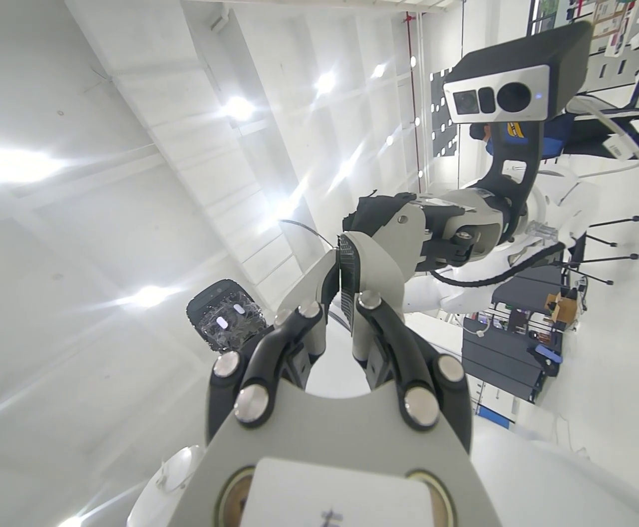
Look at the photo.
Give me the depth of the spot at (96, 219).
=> 278.9 centimetres.
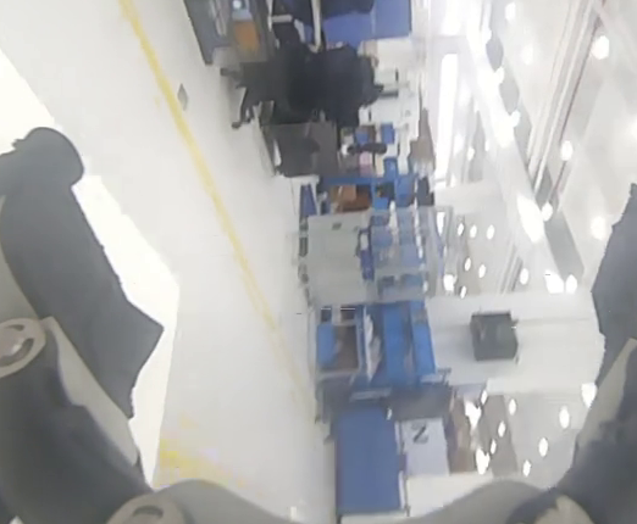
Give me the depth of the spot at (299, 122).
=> 417.6 centimetres.
